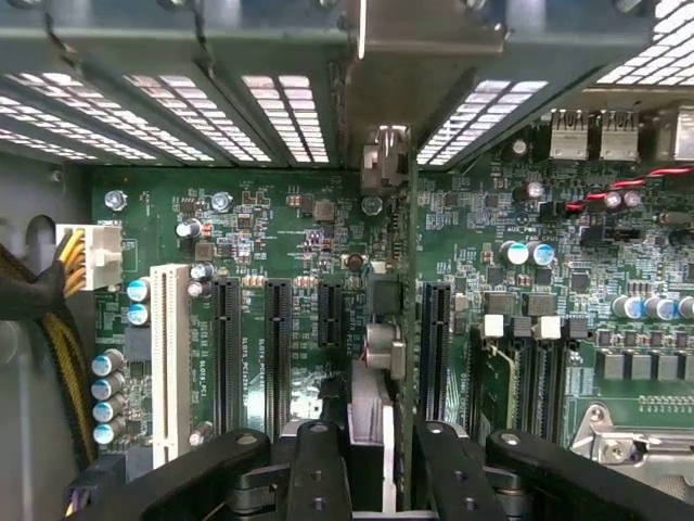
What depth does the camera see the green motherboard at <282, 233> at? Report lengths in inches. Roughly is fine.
7 inches.
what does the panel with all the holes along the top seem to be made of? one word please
metal
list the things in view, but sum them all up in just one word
electronics
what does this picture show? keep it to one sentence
a black gripper is holding a thin green circuit board upright over a green motherboard inside an open computer case.
